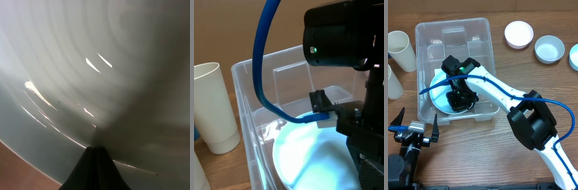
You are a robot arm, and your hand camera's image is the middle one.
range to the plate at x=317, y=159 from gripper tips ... 21 cm
